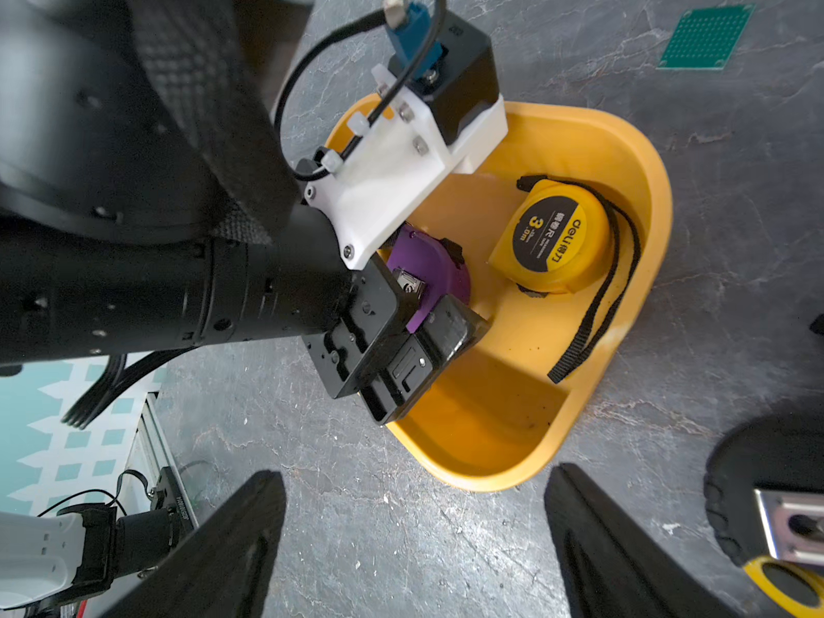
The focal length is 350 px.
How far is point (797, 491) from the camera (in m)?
0.11
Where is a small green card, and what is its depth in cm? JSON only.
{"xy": [708, 29], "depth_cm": 17.8}
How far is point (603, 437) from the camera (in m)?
0.17
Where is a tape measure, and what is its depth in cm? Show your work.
Location: (550, 252)
Opposite edges: (514, 214), (604, 271)
Size in the image = sqrt((604 - 514)**2 + (271 - 214)**2) = 107 px
Physical size ~ 5.5 cm
Distance = focal length * physical size / size in the image = 350 * 5.5 / 107 = 18.0 cm
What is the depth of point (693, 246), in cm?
16.6
